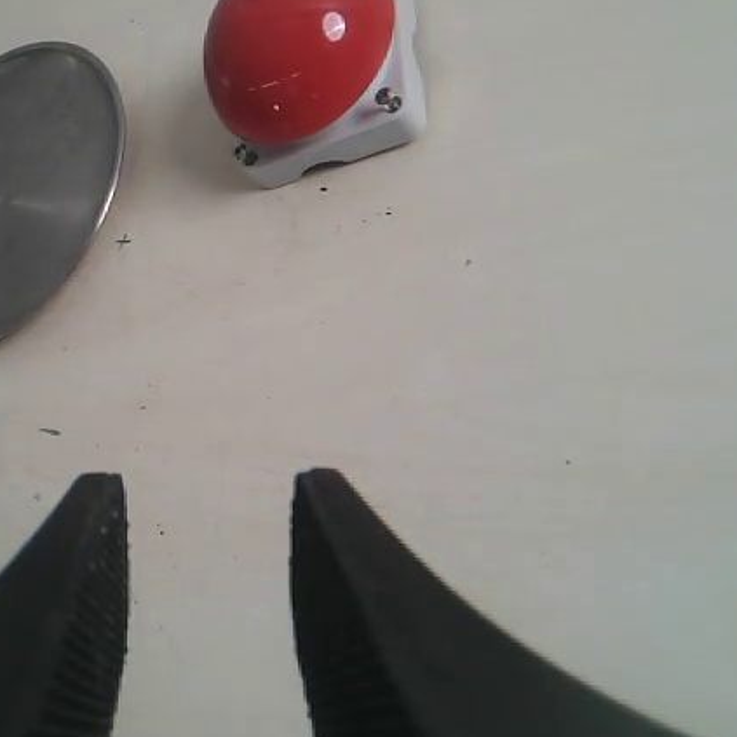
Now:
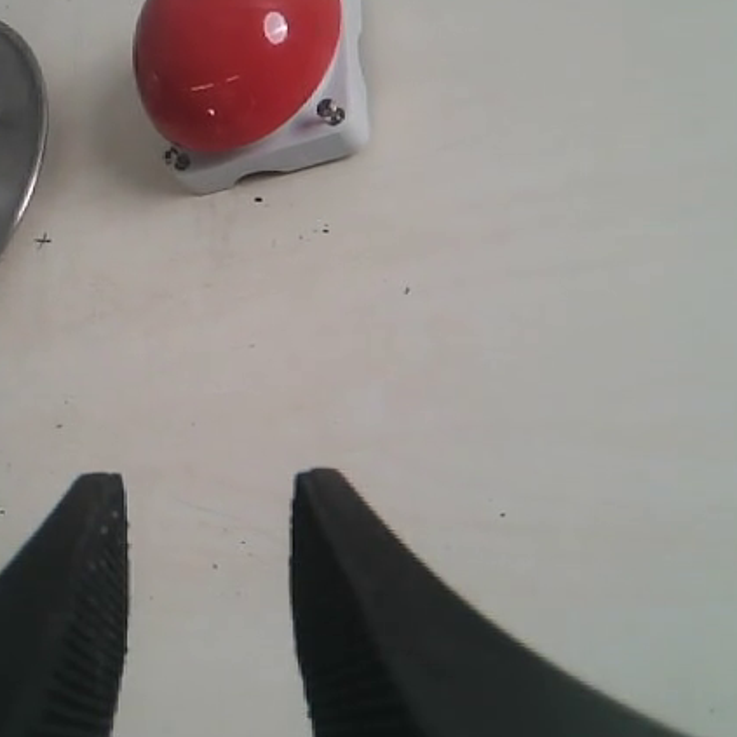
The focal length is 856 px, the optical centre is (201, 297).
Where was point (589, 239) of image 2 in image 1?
[641, 204]
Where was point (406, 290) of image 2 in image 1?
[467, 262]
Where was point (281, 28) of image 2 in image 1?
[339, 26]
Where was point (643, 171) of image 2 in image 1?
[691, 138]
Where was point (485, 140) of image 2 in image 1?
[537, 120]
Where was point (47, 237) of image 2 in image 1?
[128, 238]
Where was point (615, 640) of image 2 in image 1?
[680, 575]
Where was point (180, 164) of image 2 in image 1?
[248, 160]
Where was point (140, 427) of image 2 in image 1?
[218, 405]
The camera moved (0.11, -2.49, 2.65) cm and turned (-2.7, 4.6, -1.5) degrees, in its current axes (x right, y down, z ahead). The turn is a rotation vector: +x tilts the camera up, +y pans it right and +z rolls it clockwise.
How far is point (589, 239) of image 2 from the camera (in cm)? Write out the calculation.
Same point in image 1: (641, 204)
Lens distortion: small
Corrected for the turn = (641, 204) rotated by (2.7, -4.6, 1.5) degrees = (562, 177)
Shift in y = 177 - 239 = -62 px
Pixels from centre = 177 - 297 = -120 px
Depth = (focal length * move down - pixels from centre * move ahead) / shift = (856 * (-2.49) - (-120) * 2.65) / (-62) = (-2131.44 - (-318)) / (-62) = -1813.44 / (-62) = 29.2 cm
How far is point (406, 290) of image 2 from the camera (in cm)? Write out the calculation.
Same point in image 1: (467, 262)
Lens distortion: small
Corrected for the turn = (467, 262) rotated by (2.7, -4.6, 1.5) degrees = (395, 229)
Shift in y = 229 - 290 = -61 px
Pixels from centre = 229 - 297 = -68 px
Depth = (focal length * move down - pixels from centre * move ahead) / shift = (856 * (-2.49) - (-68) * 2.65) / (-61) = (-2131.44 - (-180.2)) / (-61) = -1951.24 / (-61) = 32.0 cm
